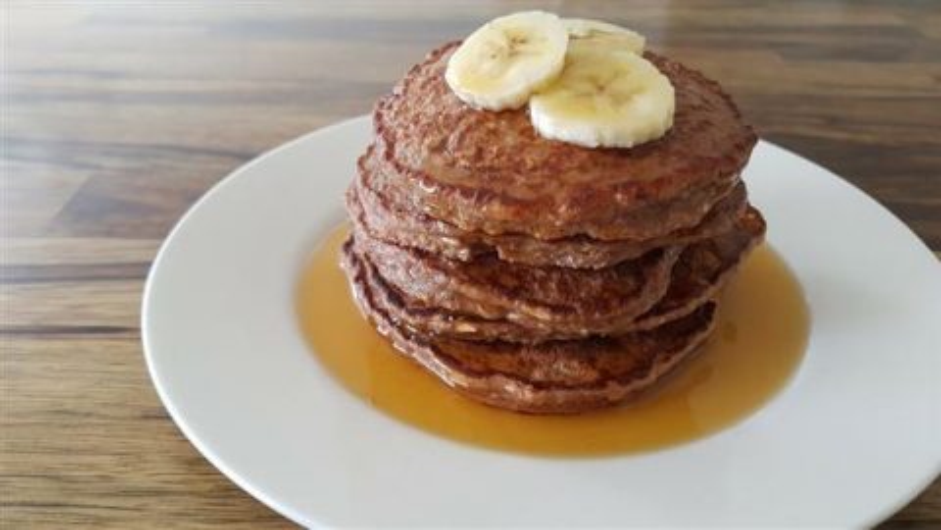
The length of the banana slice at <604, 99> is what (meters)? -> Around 0.034 meters, longest side.
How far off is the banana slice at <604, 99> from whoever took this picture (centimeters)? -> It's 35.0 centimeters away.
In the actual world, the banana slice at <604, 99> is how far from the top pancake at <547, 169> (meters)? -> I get 0.024 meters.
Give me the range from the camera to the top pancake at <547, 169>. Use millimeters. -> That's 341 millimeters.
